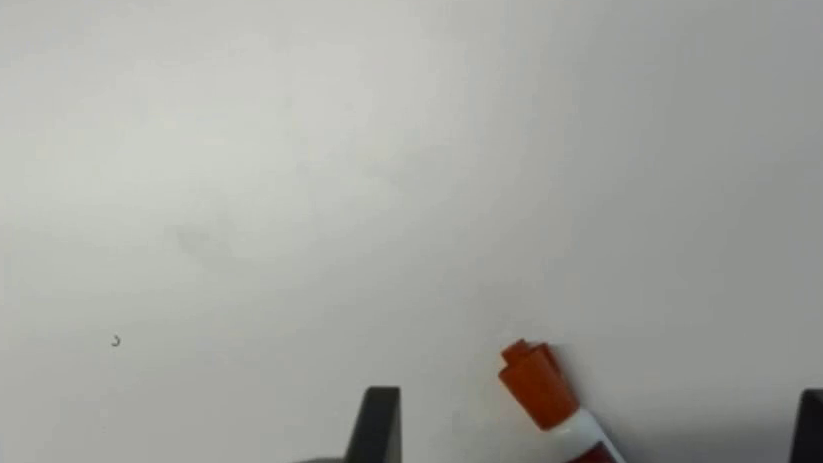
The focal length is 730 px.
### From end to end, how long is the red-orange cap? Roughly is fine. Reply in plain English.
In the real world, the longest dimension of the red-orange cap is about 3 cm.

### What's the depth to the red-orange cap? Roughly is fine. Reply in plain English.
From where the picture was taken, the red-orange cap is about 23 cm away.

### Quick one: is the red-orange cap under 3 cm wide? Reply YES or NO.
YES

